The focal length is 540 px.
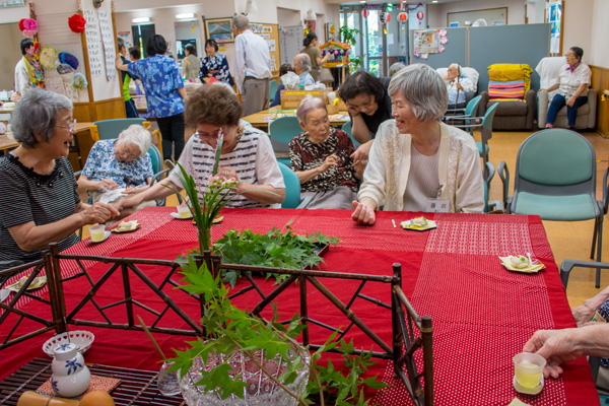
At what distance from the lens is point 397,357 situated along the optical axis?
1216 mm

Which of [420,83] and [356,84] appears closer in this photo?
[420,83]

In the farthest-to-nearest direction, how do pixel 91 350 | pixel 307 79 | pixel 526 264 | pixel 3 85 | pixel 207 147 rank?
pixel 3 85 > pixel 307 79 > pixel 207 147 > pixel 526 264 > pixel 91 350

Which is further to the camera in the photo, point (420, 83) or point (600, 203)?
point (600, 203)

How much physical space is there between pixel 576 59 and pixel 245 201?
7718 millimetres

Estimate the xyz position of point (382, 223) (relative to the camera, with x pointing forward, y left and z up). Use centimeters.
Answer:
(234, -34, -9)

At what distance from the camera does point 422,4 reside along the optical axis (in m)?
20.9

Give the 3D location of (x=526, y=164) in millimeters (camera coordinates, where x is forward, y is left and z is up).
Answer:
(3768, -1558, 267)

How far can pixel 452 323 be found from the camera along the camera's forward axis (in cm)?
143

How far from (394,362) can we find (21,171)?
1.87 metres

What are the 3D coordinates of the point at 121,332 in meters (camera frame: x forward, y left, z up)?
(1.49, 0.51, -0.36)

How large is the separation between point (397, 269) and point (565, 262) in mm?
1273

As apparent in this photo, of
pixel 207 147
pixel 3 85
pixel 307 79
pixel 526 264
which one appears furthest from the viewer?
pixel 3 85

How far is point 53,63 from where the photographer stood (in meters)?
7.01

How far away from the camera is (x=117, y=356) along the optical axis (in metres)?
1.35

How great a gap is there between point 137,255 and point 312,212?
0.86 m

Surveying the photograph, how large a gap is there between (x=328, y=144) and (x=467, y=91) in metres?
7.00

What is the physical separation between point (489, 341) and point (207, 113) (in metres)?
1.73

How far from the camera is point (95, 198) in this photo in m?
3.58

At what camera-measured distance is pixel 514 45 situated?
10266 millimetres

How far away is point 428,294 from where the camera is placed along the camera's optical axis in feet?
5.29

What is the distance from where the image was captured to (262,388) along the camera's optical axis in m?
1.03

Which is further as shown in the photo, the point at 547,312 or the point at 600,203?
the point at 600,203
